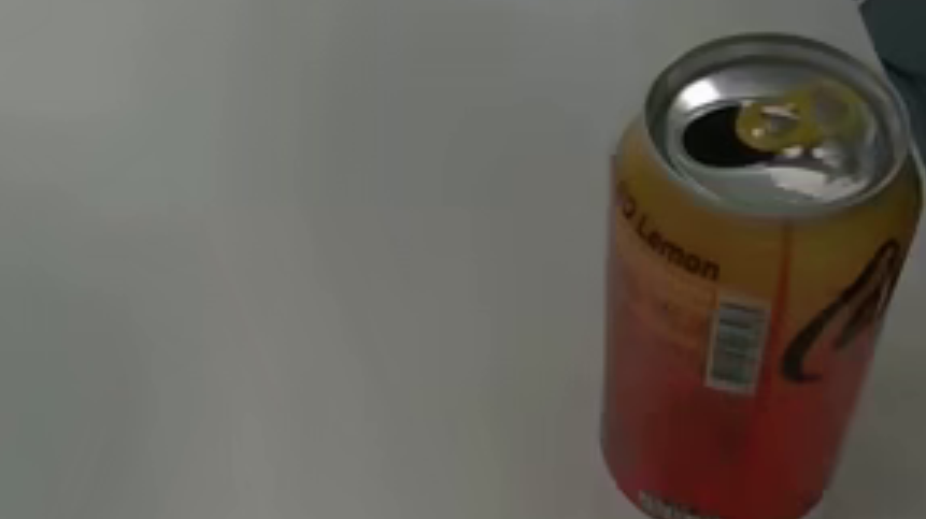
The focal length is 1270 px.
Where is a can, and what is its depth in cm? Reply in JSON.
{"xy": [756, 236], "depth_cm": 24.6}
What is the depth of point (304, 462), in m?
0.356
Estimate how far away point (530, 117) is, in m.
0.436
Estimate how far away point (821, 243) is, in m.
0.247
